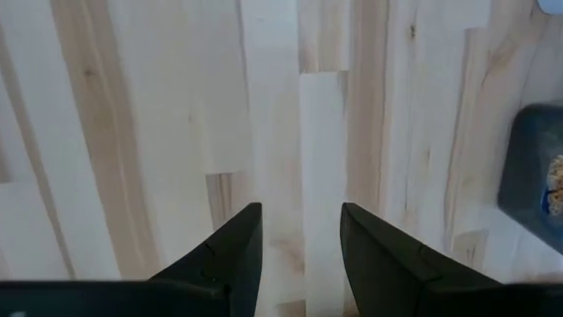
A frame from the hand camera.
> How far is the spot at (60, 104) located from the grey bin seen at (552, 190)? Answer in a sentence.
The actual distance between the spot at (60, 104) and the grey bin seen at (552, 190) is close to 42.9 cm.
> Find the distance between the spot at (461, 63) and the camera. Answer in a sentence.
The camera is separated from the spot at (461, 63) by 29.8 cm.
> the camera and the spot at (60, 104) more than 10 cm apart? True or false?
true
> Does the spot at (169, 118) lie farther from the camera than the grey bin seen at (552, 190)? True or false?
false
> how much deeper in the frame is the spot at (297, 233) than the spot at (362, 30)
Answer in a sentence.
Depth-wise, the spot at (297, 233) exceeds the spot at (362, 30) by 5.1 cm.
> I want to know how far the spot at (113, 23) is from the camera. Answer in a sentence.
From where the picture was taken, the spot at (113, 23) is about 22.5 cm away.
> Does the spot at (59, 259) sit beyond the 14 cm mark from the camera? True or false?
true
